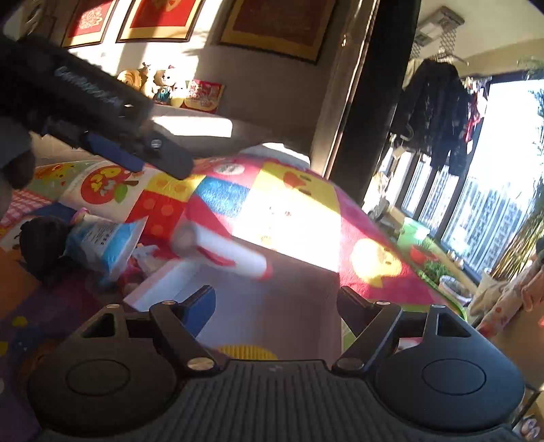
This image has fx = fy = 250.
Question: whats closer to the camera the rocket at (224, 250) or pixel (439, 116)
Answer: The rocket at (224, 250), I think.

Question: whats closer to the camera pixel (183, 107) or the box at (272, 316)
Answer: The box at (272, 316), I think.

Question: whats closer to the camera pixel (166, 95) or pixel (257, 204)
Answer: Pixel (257, 204), I think.

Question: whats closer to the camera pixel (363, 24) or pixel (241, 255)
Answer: Pixel (241, 255), I think.

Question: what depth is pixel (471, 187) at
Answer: Somewhere near 221.0 cm.

